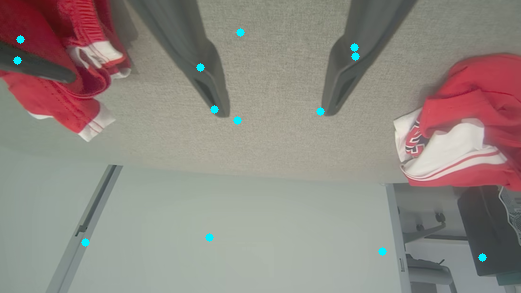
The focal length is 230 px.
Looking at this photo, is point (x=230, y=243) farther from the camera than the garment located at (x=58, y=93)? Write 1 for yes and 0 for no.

1

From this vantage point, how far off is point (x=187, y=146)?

40.5 centimeters

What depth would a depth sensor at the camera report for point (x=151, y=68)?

25.7 centimeters

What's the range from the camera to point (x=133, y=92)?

29.4 centimeters

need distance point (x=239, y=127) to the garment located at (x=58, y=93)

19.7 centimeters

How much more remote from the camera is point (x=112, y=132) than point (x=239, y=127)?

5.4 centimeters

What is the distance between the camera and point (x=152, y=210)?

82.4 centimeters

